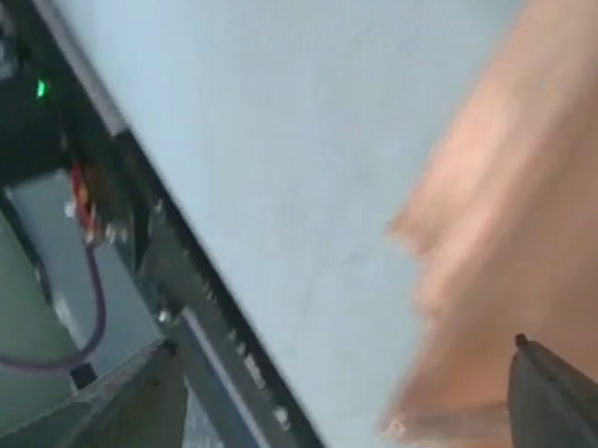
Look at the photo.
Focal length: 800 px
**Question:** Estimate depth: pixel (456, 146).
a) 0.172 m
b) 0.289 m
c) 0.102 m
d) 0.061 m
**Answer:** a

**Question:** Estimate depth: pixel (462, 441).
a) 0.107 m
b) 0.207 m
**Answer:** b

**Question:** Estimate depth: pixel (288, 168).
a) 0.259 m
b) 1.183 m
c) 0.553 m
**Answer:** a

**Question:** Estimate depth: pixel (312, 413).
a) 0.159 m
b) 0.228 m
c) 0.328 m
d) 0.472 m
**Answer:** c

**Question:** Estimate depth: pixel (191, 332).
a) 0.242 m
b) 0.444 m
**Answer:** b

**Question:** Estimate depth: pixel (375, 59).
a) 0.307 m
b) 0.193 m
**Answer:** b

